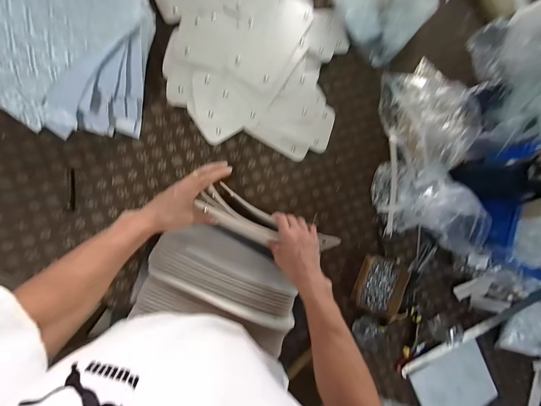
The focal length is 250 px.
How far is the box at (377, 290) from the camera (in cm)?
67.9
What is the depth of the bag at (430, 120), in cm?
68.6
